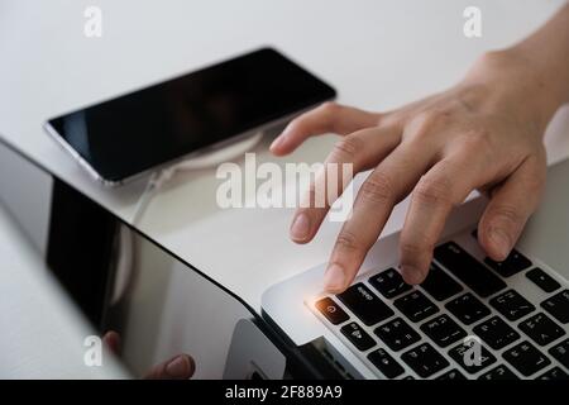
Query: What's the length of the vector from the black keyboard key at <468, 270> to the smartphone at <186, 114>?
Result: 16.8 cm
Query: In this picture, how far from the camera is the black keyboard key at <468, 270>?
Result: 51.9 cm
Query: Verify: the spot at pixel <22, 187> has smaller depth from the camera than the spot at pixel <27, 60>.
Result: yep
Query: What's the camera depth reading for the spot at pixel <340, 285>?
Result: 50.3 cm
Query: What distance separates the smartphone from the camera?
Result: 58.9 cm
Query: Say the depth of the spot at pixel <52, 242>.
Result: 53.7 cm
